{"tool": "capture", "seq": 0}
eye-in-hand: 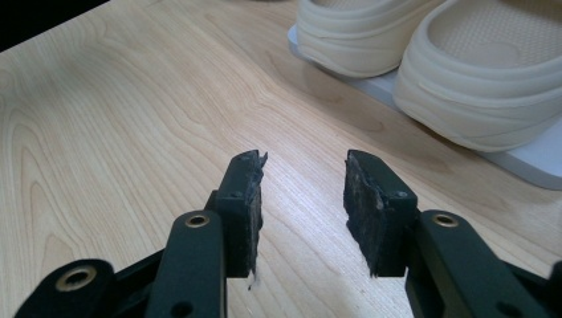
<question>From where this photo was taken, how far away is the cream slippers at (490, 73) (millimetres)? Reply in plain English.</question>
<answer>Close to 132 millimeters.</answer>
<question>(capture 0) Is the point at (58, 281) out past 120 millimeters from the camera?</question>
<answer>No</answer>
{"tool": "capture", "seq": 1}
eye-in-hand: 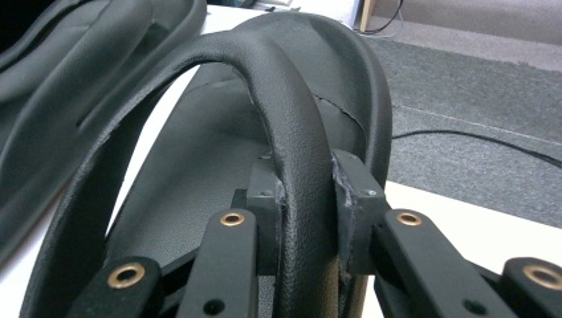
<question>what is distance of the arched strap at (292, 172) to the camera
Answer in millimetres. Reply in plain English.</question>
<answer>Depth: 81 millimeters.</answer>
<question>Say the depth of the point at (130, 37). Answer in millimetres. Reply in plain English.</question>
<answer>Looks like 190 millimeters.</answer>
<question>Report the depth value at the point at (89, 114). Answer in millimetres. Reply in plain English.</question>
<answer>Depth: 179 millimeters.</answer>
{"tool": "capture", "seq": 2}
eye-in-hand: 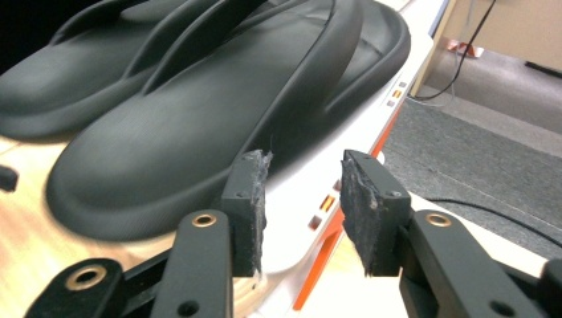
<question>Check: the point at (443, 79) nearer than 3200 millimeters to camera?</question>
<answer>Yes</answer>
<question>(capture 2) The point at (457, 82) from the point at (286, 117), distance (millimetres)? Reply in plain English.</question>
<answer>Roughly 1756 millimeters.</answer>
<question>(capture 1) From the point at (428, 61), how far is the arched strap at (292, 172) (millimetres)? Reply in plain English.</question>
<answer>Around 1462 millimeters.</answer>
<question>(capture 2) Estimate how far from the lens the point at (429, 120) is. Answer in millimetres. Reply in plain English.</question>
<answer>Looks like 1382 millimeters.</answer>
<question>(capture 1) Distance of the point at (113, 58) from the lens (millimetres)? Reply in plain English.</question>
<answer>It's about 183 millimeters away.</answer>
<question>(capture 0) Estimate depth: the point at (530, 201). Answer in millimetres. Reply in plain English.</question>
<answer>The depth is 159 millimeters.</answer>
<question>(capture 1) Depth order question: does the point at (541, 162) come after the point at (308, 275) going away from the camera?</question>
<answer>Yes</answer>
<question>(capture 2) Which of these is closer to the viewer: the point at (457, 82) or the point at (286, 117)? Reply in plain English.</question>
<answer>The point at (286, 117), I think.</answer>
